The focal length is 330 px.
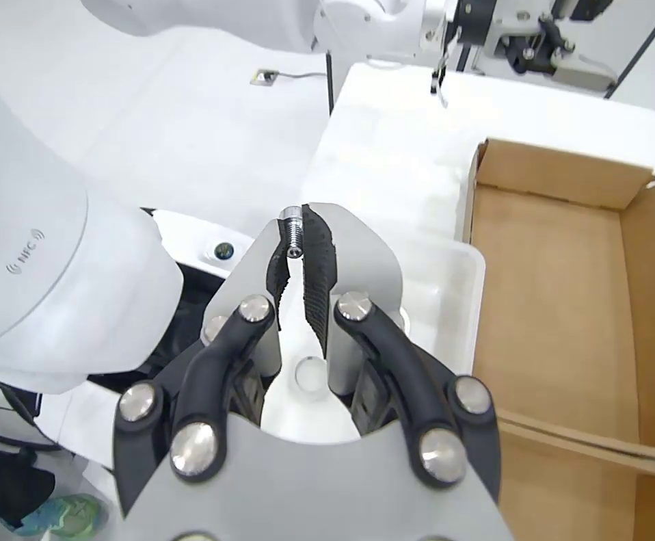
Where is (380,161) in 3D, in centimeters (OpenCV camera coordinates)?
(7.5, -16.8, 49.2)

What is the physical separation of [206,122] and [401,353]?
5.252 ft

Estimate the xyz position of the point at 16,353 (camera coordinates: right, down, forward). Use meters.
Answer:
(-0.274, 0.074, 0.282)

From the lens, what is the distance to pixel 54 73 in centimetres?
165.7

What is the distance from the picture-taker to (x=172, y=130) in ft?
4.610

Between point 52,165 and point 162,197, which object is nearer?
point 52,165

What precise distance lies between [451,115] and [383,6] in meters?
0.280

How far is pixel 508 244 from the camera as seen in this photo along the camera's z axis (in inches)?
16.55

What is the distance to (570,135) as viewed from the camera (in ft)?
1.606

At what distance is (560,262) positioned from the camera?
0.410 metres

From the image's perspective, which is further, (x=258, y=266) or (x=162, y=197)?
(x=162, y=197)

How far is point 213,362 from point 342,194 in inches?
16.31

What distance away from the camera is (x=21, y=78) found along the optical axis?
1667mm

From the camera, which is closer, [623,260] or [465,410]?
[465,410]

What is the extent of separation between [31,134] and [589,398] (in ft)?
2.015

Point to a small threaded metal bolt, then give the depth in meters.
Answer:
[293, 230], 0.123 meters

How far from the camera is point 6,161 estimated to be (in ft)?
0.755

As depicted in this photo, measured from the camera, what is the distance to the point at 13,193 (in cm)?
23.6
